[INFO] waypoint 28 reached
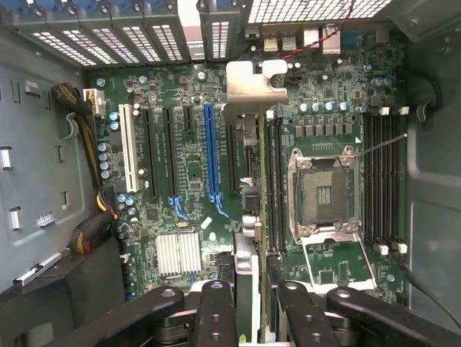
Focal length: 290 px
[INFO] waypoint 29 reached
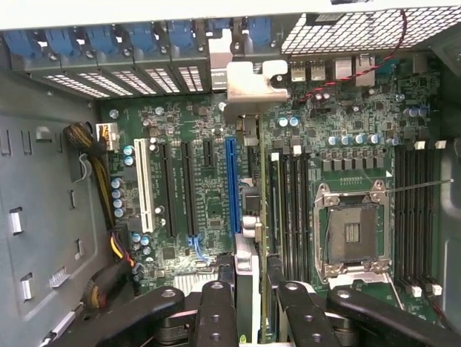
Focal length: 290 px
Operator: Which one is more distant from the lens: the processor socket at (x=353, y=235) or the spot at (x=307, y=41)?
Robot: The processor socket at (x=353, y=235).
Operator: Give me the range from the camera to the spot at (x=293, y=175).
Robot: 27.8 centimetres.
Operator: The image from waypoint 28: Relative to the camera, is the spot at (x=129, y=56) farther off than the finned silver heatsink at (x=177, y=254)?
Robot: No.
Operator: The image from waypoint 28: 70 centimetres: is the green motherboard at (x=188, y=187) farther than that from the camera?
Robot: No.
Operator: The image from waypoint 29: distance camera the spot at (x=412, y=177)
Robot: 28.4 centimetres.
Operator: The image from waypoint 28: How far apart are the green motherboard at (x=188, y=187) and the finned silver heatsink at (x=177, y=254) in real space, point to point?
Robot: 7.1 centimetres.
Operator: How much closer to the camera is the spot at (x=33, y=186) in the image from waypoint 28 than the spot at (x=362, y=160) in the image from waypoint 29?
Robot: 7.5 centimetres.
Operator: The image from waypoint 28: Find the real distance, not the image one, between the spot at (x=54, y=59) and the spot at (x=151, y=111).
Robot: 9.1 centimetres.
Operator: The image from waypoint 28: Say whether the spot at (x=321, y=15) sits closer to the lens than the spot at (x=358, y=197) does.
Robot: Yes.
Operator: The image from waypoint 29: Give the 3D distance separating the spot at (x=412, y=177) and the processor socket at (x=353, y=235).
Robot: 8.1 centimetres.
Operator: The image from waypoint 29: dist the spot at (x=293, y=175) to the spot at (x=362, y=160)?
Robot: 6.8 centimetres.
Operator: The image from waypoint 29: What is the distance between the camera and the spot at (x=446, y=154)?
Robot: 28.2 centimetres.
